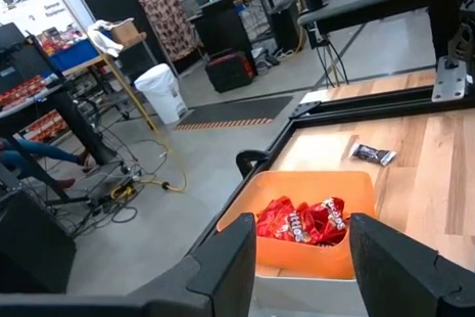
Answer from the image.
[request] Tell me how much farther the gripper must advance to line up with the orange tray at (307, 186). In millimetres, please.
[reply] The remaining forward travel before the fingers are even with the orange tray at (307, 186) is 344 mm.
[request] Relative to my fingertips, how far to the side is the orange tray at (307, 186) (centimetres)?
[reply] The horizontal offset in the image from the tool tip to the orange tray at (307, 186) is 3.8 cm to the right.
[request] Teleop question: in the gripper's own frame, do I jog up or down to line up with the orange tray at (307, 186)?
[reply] To aim directly at the orange tray at (307, 186), the end effector must shift, in its own frame, down.
